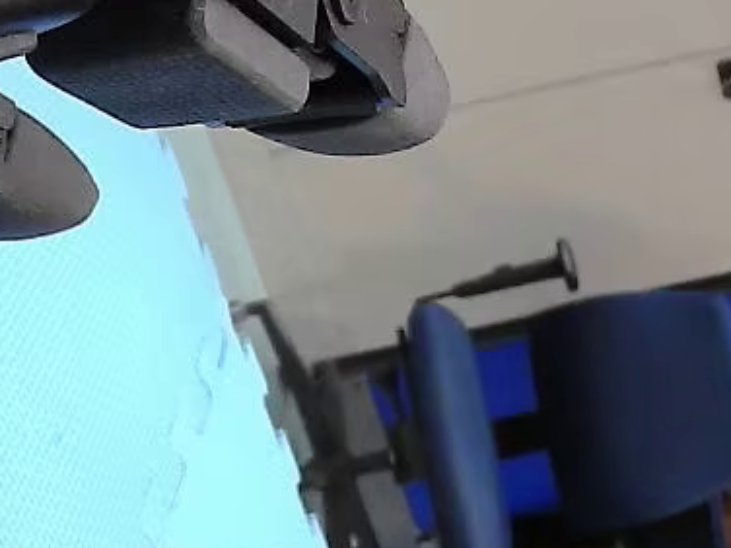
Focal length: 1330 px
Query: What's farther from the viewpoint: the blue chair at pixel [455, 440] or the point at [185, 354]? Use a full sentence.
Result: Of the blue chair at pixel [455, 440] and the point at [185, 354], the camera is farther from the blue chair at pixel [455, 440].
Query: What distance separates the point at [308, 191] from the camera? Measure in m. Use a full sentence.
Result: From the viewpoint of this photo, the point at [308, 191] is 2.488 meters away.
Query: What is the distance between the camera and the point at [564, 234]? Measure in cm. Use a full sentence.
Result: Seen from the camera, the point at [564, 234] lies at a depth of 246.5 centimeters.
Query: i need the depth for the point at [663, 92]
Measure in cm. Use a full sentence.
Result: Seen from the camera, the point at [663, 92] lies at a depth of 231.8 centimeters.
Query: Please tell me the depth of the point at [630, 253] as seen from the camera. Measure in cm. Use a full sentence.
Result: The distance between the lens and the point at [630, 253] is 246.4 centimeters.
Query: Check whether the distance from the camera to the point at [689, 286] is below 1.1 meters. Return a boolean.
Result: False
